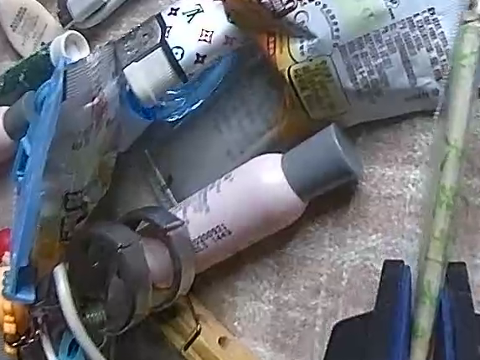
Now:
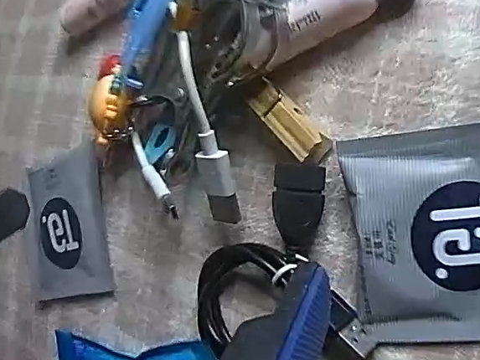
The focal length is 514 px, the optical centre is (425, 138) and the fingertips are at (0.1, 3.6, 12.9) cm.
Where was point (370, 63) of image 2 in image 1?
[308, 278]
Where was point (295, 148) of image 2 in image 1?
out of view
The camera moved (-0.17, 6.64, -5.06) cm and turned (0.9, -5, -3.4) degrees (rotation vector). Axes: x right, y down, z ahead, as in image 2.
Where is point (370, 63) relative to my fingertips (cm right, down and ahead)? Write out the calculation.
In image 1: (308, 278)
Lens distortion: small
Corrected for the turn = (308, 278) rotated by (-0.9, 5, 3.4) degrees = (346, 279)
Disparity in y = 279 - 63 = 216 px
Pixels from centre = 279 - 138 = 141 px
Depth = (focal length × move down - pixels from centre × move ahead) / disparity = (514 × 6.64 - 141 × (-5.06)) / 216 = (3412.96 - (-713.46)) / 216 = 4126.42 / 216 = 19.1 cm
Right of the camera = (x - centre x) × depth / focal length = (370 - 425) × 19.1 / 514 = -2.0 cm
Down from the camera = (y - centre y) × depth / focal length = (63 - 138) × 19.1 / 514 = -2.8 cm
Offset = (right, down, depth) - fingertips = (-2.0, -2.8, 19.1) - (0.1, 3.6, 12.9) = (-2.1, -6.4, 6.2) cm
Is that point where the fingertips would close? no
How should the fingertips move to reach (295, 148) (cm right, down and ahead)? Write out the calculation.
In image 1: out of view, so can't triangulate
Depth ≈ 17.8 cm
Right of the camera = (x - centre x) × depth / focal length = (295 - 425) × 17.8 / 514 = -4.5 cm
Down from the camera = (y - centre y) × depth / focal length = (148 - 138) × 17.8 / 514 = 0.3 cm
Offset = (right, down, depth) - fingertips = (-4.5, 0.3, 17.8) - (0.1, 3.6, 12.9) = (-4.6, -3.3, 4.9) cm
Is that point where the fingertips would close? no
